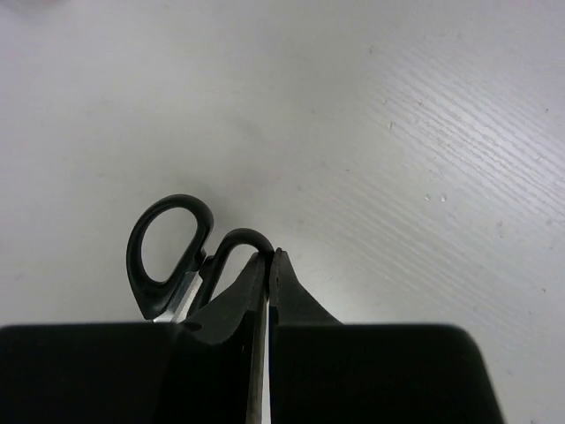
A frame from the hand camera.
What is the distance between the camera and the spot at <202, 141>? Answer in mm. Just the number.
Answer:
213
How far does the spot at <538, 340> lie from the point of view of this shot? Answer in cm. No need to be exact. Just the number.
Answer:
20
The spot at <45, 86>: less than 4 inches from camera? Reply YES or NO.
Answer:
NO
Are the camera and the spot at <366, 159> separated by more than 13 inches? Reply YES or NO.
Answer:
NO
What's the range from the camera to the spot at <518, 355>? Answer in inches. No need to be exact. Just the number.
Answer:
8
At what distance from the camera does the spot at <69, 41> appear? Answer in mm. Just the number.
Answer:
216
